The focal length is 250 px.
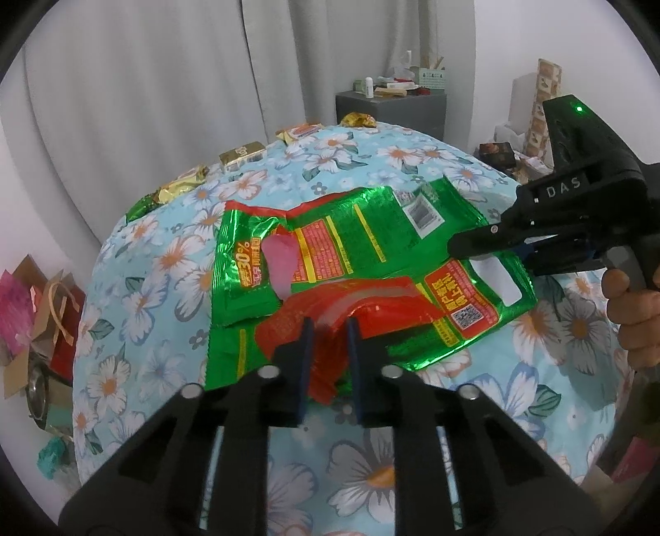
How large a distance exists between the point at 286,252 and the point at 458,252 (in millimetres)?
132

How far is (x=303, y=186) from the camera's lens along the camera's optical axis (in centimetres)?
28.0

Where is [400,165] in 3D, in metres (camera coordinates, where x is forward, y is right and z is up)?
(0.299, 0.088, 0.125)

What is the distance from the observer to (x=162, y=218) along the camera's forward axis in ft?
0.922

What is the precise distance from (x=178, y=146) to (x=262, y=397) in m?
1.066

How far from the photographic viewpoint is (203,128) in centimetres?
80.7

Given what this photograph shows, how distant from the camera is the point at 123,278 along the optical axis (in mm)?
212

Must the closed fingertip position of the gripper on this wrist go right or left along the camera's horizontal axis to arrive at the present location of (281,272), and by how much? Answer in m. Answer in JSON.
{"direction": "left", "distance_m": 0.038}

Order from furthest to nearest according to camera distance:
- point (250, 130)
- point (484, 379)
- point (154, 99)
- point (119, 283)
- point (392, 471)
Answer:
point (250, 130) → point (154, 99) → point (119, 283) → point (484, 379) → point (392, 471)

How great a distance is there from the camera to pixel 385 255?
7.42 inches

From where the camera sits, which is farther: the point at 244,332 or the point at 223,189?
the point at 223,189

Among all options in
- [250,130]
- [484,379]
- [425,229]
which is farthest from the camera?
[250,130]

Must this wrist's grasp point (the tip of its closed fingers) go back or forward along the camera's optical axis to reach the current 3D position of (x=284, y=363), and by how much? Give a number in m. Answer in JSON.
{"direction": "back", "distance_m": 0.049}

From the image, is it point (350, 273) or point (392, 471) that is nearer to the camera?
point (392, 471)

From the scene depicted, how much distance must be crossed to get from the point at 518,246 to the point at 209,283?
9.83 inches

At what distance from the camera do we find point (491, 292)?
14.2 cm

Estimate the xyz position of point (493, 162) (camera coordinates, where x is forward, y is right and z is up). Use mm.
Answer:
(1162, 936, 587)

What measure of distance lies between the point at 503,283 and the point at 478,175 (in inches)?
7.83

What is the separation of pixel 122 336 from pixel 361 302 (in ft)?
0.702

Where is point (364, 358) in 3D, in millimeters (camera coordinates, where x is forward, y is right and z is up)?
(84, 12, -33)

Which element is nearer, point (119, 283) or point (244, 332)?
point (244, 332)

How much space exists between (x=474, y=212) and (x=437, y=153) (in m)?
0.195

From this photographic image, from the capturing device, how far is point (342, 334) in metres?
0.111

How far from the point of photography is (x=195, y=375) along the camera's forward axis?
0.461 feet

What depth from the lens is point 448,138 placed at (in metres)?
1.344

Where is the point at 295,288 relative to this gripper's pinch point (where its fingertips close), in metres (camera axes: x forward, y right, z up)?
(0.050, -0.025, 0.017)

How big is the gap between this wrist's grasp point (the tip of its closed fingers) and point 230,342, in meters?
0.073
